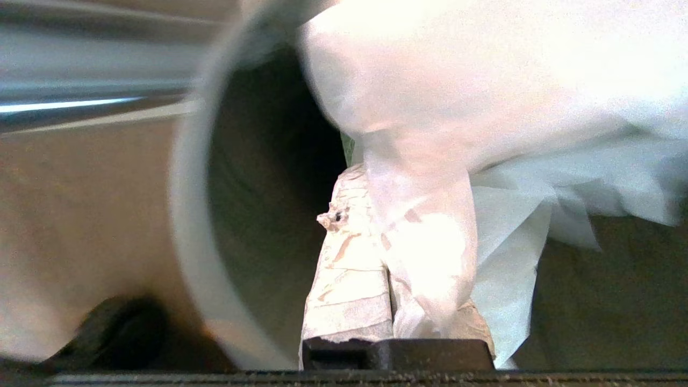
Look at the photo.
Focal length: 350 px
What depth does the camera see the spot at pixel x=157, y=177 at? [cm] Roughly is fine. 52 centimetres
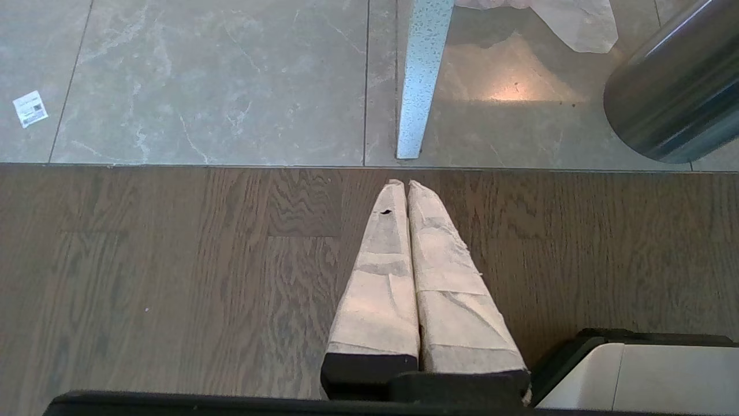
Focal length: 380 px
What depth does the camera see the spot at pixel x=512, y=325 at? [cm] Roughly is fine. 65 centimetres
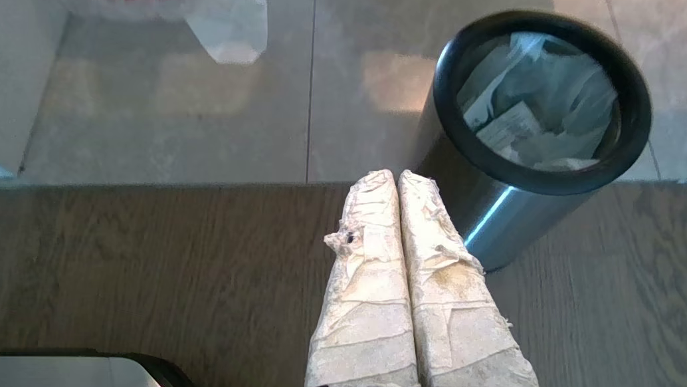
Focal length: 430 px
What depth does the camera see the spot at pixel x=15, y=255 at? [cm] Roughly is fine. 73 centimetres
